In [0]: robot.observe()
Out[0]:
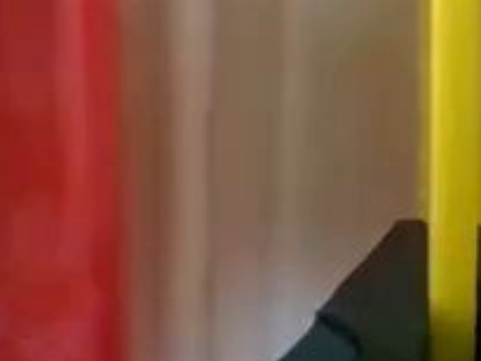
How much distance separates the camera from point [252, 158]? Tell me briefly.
Point [252, 158] lies at roughly 0.142 m from the camera.
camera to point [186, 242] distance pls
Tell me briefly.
The distance between the lens and point [186, 242] is 0.145 m.
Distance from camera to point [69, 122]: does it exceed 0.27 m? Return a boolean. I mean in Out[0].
false
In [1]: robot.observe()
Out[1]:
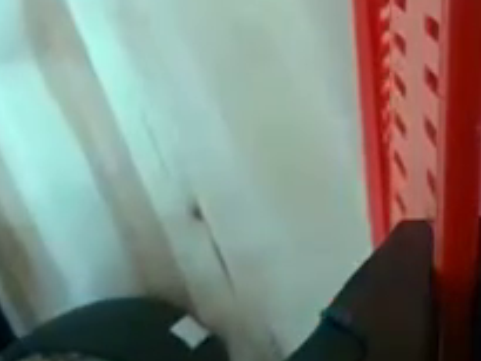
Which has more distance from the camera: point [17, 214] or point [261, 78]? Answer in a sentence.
As for point [261, 78] and point [17, 214], the farther away is point [17, 214].
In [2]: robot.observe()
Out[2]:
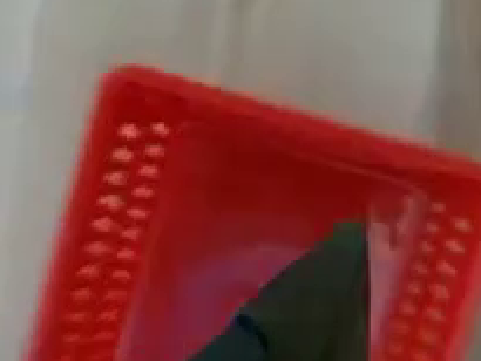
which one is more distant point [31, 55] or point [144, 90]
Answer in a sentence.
Between point [31, 55] and point [144, 90], the more distant from the lens is point [31, 55].
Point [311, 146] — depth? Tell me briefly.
Looking through the camera, point [311, 146] is about 0.242 m away.
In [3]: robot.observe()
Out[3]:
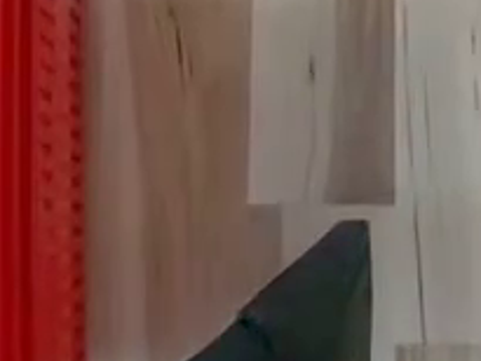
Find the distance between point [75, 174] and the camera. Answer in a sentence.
From where the picture was taken, point [75, 174] is about 0.233 m away.
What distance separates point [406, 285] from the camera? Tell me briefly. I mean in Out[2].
The camera depth at point [406, 285] is 0.256 m.
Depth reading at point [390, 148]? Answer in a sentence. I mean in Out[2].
Relative to the camera, point [390, 148] sits at a depth of 0.202 m.
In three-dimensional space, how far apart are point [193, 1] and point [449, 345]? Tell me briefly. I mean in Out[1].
Going straight from point [193, 1] to point [449, 345] covers 0.215 m.
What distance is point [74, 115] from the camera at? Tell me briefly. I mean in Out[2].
The camera's distance to point [74, 115] comes out to 0.275 m.
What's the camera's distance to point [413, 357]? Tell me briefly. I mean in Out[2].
The camera is separated from point [413, 357] by 0.233 m.
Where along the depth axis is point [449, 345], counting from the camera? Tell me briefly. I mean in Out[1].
From the lens, point [449, 345] is about 0.084 m away.
